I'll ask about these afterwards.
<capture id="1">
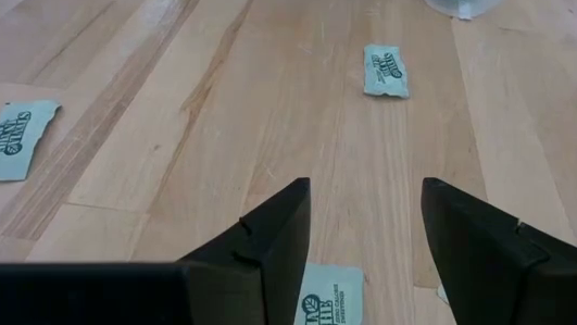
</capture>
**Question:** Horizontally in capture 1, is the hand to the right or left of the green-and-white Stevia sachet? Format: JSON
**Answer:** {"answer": "left"}

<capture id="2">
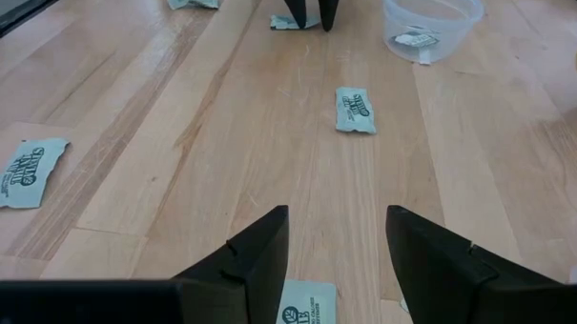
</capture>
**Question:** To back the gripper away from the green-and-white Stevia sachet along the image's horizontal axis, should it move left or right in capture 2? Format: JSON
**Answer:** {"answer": "right"}

